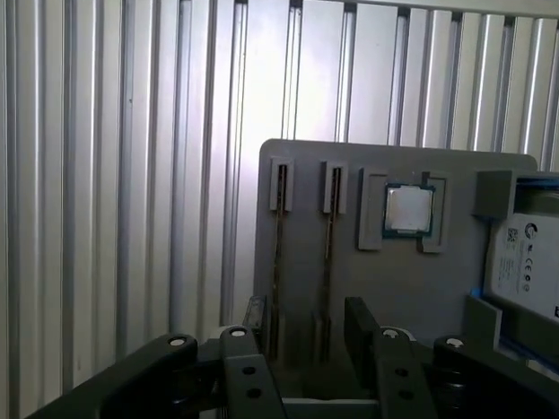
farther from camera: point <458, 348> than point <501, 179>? No.
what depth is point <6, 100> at 0.251m.
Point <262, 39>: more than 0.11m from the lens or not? Yes.
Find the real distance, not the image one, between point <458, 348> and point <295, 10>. 0.242m.
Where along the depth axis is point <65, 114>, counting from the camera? 0.254m.
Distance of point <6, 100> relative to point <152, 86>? 0.103m.
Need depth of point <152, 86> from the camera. 0.254m.
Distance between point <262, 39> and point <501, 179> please 0.189m.
